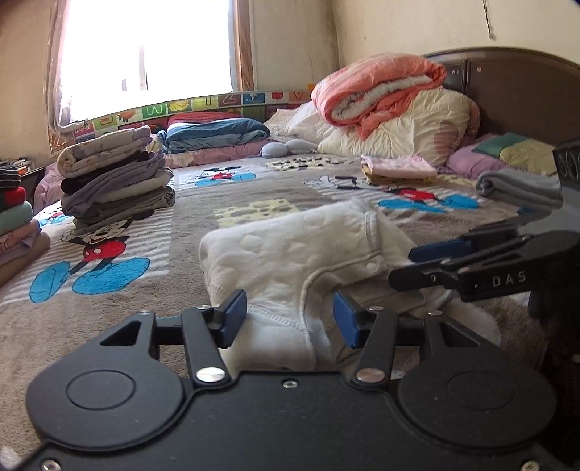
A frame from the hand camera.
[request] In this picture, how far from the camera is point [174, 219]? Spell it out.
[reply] forty-seven centimetres
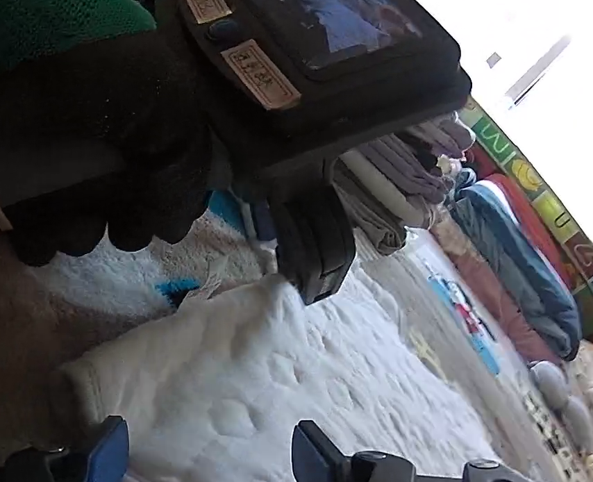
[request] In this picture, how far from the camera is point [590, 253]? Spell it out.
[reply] one hundred sixty-four centimetres
